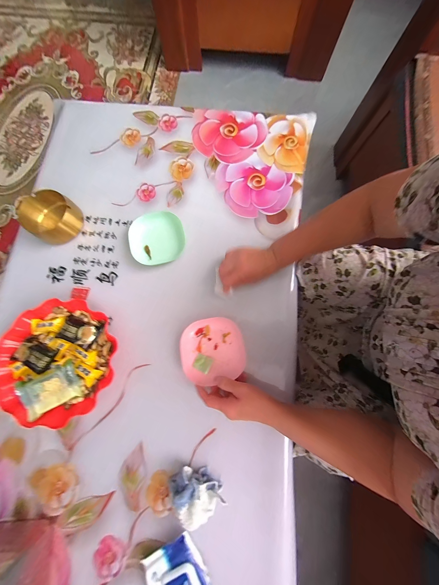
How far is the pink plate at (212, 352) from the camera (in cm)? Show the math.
Endpoints: (212, 317), (212, 386)
Physical size ≈ 14.2 cm
Apparent size = 386 - 317 = 69 px
Focal length ≈ 190 px
Distance from the camera = focal length × physical size / apparent size = 190 × 14.2 / 69 = 39.1 cm
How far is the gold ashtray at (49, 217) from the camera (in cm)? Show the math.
Endpoints: (16, 216), (83, 216)
Physical size ≈ 15.9 cm
Apparent size = 83 - 16 = 67 px
Distance from the camera = focal length × physical size / apparent size = 190 × 15.9 / 67 = 45.1 cm
